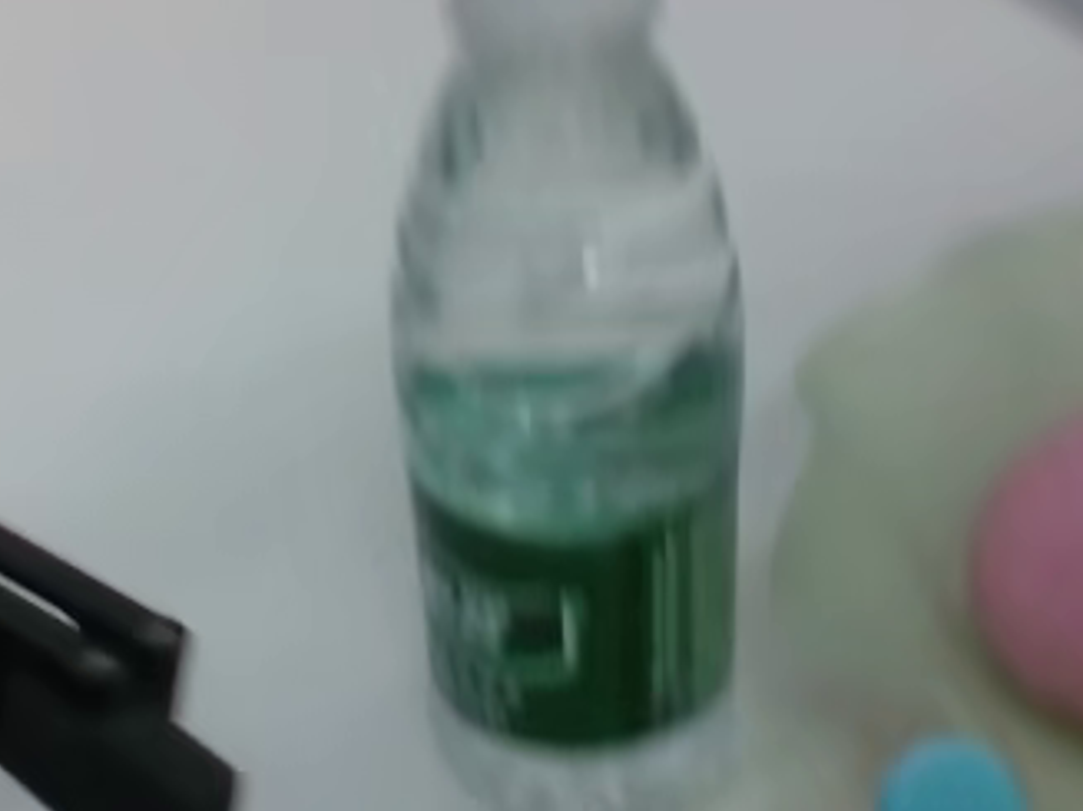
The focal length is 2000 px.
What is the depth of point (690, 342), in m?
0.317
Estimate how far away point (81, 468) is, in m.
0.479
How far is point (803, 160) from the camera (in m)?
0.559
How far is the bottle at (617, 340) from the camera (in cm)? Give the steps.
Physical size ~ 5.6 cm
Edges: (395, 340), (740, 340)
Size in the image = 740 - 395 = 345 px
Depth = focal length * physical size / size in the image = 2000 * 5.6 / 345 = 32.5 cm
